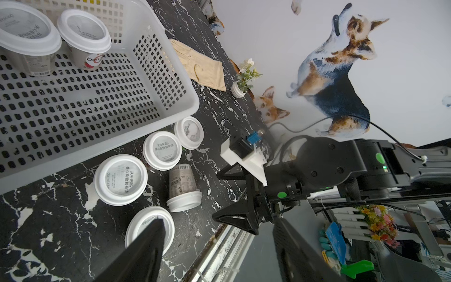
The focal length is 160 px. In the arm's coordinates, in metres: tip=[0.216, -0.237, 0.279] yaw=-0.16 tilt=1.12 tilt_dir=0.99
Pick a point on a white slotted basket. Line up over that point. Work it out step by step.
White slotted basket: at (71, 114)
Where the gripper would land: (134, 228)
Offset right in the picture ≈ -0.129 m
Offset up in the picture ≈ 0.169 m
Picture right, in the arm's axes = (cos(yaw), sin(yaw)) = (cos(-0.16), sin(-0.16)) = (0.987, -0.159)
Picture up, in the arm's axes = (-sin(yaw), cos(yaw)) = (0.159, 0.987)
Move = offset right × picture right + offset up × picture up = -0.129 × (0.987, -0.159) + 0.169 × (0.159, 0.987) = (-0.100, 0.187) m
New position = tip + move = (0.216, -0.237) + (-0.100, 0.187) = (0.116, -0.050) m
Length of the move = √((-0.100)² + 0.187²) = 0.212 m
Lined up already (within 0.02 m)? 0.212 ≥ 0.02, so no
